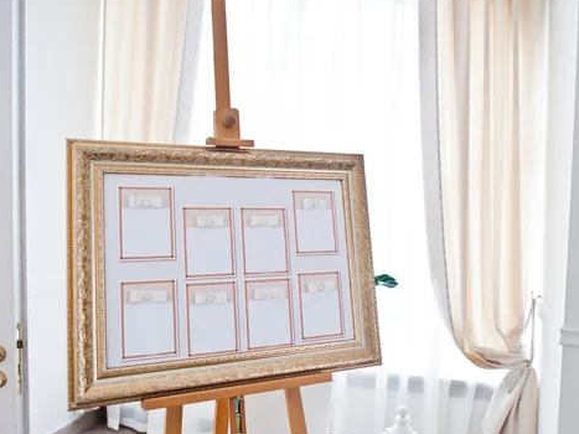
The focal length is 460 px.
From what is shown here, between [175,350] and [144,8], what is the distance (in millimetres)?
1703

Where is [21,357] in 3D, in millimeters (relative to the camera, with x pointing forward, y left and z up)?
(1524, 849, -448)

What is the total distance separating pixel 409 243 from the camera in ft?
7.10

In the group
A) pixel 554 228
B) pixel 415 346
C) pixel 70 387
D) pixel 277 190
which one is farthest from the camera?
pixel 415 346

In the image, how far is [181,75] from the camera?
2184 mm

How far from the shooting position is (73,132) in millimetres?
2444

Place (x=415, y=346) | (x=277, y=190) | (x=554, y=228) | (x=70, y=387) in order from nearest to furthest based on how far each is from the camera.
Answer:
1. (x=70, y=387)
2. (x=277, y=190)
3. (x=554, y=228)
4. (x=415, y=346)

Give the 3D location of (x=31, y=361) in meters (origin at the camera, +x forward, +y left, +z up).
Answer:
(2.19, 1.18, -0.66)

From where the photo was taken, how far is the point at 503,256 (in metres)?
2.02

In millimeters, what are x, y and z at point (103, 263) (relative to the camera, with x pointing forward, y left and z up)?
(1125, 440, -111)

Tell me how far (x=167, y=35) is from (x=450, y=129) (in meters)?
1.37

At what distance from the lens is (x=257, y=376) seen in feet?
3.89

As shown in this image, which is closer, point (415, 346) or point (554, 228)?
point (554, 228)

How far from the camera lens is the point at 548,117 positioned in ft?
6.33

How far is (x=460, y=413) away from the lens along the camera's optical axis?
2115 mm

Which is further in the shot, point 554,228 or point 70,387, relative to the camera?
point 554,228

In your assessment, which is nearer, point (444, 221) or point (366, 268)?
point (366, 268)

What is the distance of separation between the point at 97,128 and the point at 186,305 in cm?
164

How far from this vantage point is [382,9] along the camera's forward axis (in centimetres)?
214

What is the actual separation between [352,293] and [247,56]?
138cm

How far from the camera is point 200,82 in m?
2.30

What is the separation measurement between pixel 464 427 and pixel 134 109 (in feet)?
7.04

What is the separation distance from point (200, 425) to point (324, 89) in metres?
1.77
